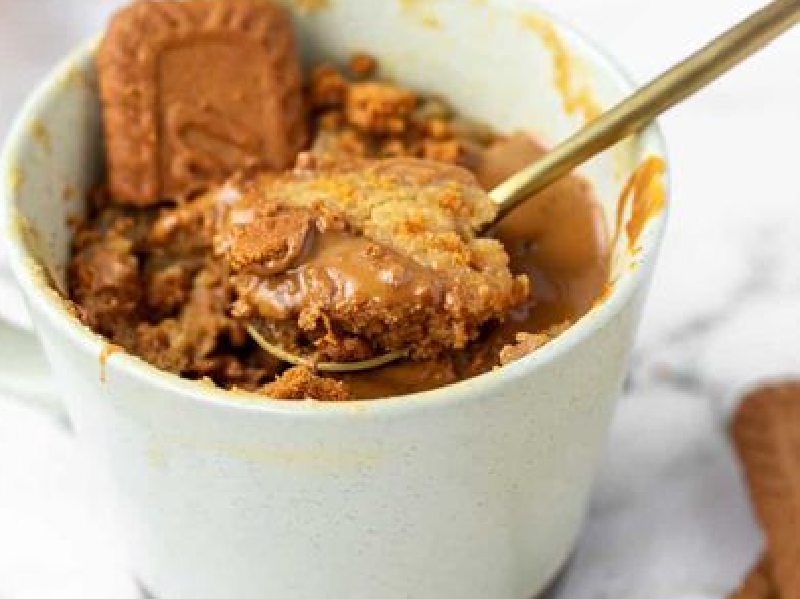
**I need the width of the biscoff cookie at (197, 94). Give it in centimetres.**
3.2 cm

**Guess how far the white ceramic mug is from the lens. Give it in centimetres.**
Its depth is about 38.3 cm.

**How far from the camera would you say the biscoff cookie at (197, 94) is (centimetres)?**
I'd say 43.8 cm.

